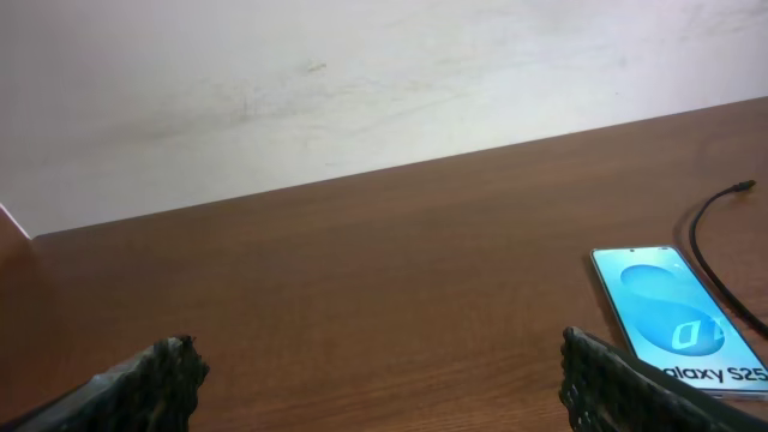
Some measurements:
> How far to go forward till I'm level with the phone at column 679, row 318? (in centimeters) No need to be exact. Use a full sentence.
The gripper's remaining advance to be level with the phone at column 679, row 318 is 15 cm.
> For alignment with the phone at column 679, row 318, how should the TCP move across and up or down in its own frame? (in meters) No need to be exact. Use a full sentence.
To line the gripper up with the phone at column 679, row 318 in its own frame, it should move 0.21 m right and 0.12 m down.
